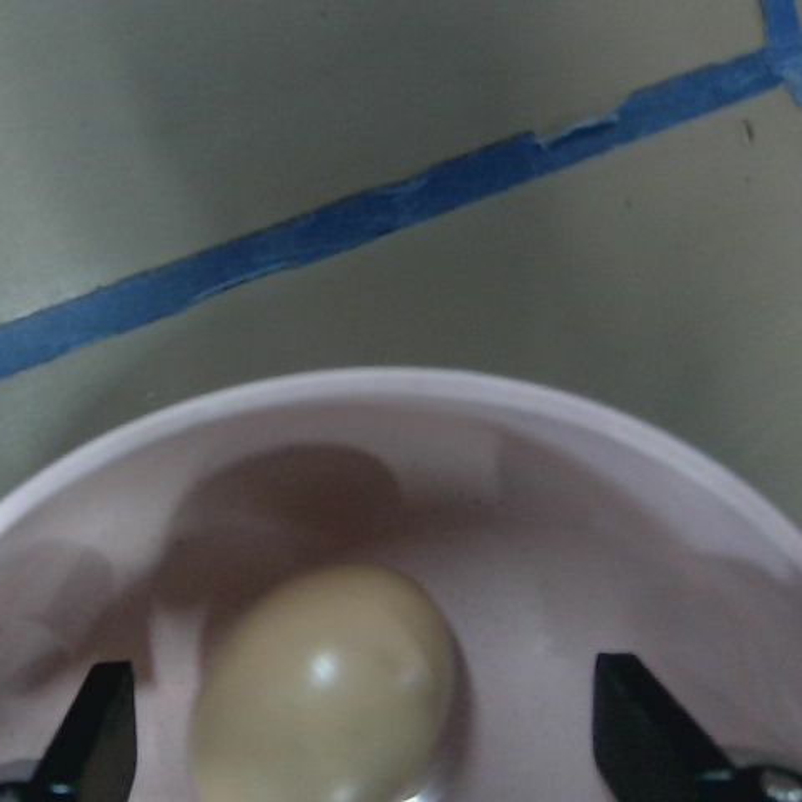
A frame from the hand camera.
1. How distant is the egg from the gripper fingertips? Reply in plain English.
2 centimeters.
